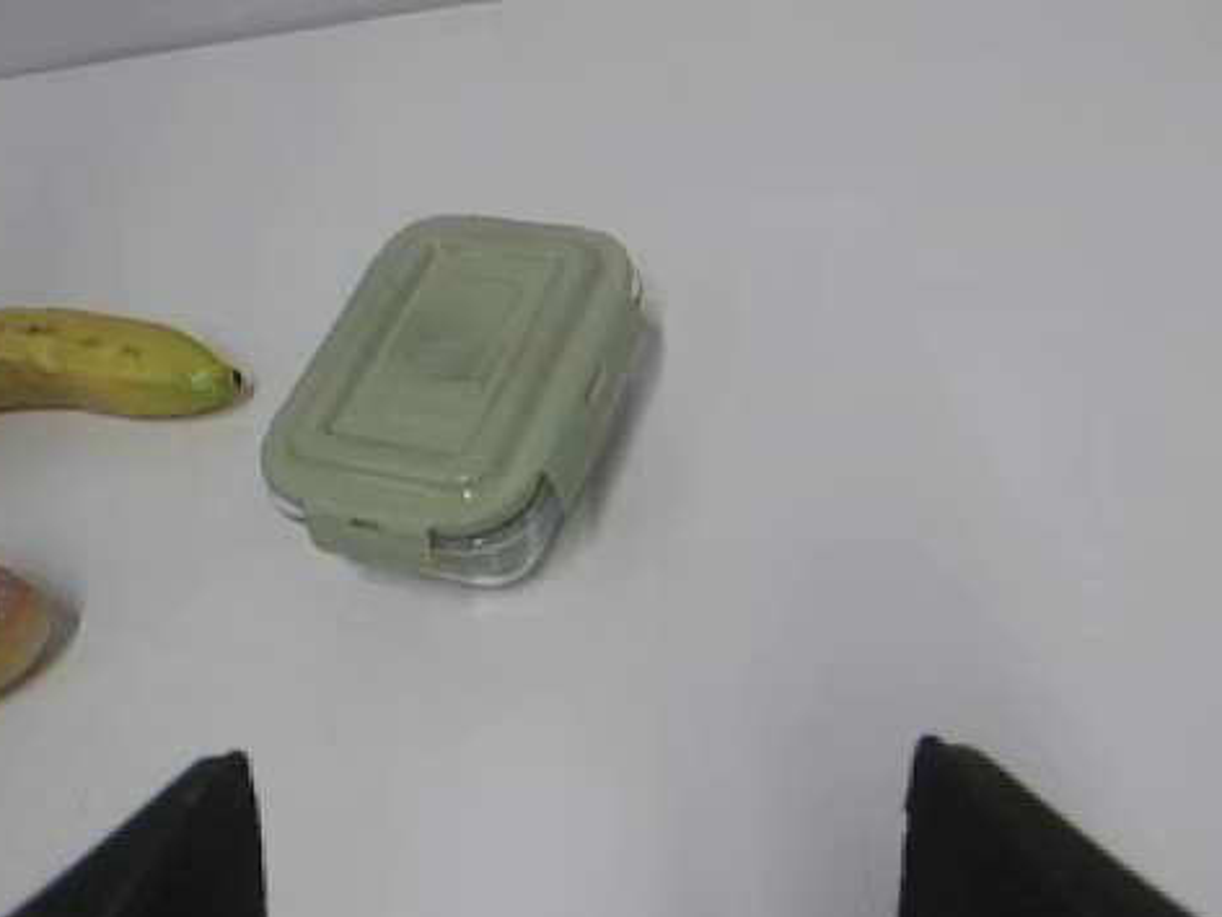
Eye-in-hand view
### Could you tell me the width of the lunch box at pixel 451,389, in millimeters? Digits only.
106

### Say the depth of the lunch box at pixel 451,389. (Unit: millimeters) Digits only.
420

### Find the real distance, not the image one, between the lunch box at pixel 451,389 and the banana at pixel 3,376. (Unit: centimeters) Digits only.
21.1

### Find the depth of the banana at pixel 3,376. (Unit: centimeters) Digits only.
51.2

